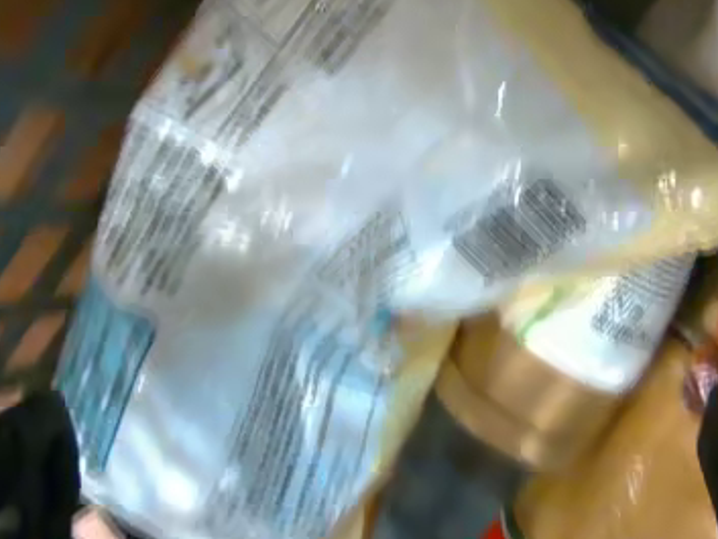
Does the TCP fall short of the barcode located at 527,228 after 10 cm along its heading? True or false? False
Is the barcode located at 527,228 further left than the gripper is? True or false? False
